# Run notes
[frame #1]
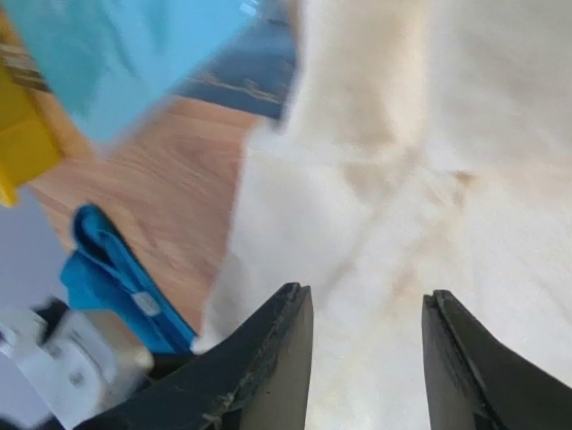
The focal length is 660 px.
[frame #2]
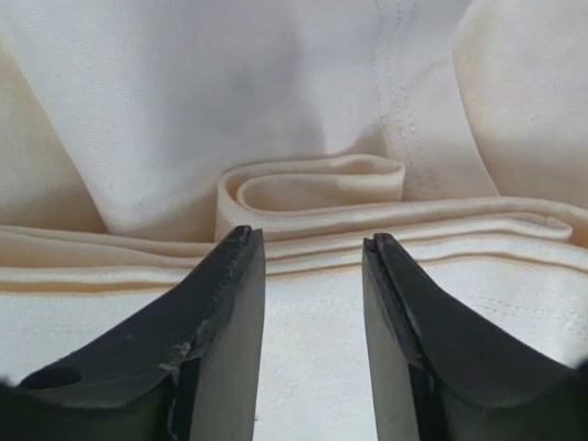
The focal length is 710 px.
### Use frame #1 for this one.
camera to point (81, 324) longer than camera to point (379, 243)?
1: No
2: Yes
2

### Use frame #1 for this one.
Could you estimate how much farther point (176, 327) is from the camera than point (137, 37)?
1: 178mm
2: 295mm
2

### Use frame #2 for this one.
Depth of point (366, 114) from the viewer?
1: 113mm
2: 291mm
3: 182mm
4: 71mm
3

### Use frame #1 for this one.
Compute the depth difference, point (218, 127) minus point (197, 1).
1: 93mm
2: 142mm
1

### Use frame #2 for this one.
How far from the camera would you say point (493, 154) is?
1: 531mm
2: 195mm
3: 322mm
2

